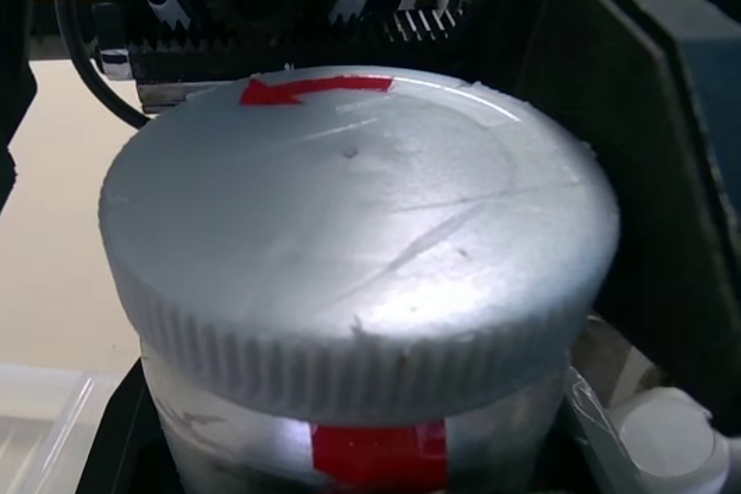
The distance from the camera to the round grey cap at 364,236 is 6 cm.
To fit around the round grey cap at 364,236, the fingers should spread 5 cm.
